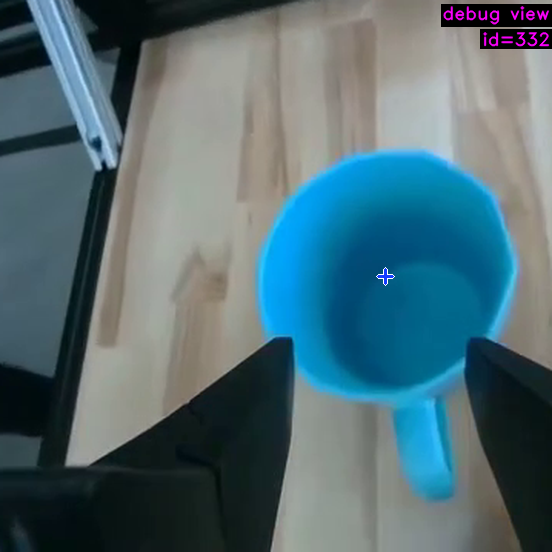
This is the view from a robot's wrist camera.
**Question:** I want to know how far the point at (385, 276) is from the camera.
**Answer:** 24.7cm

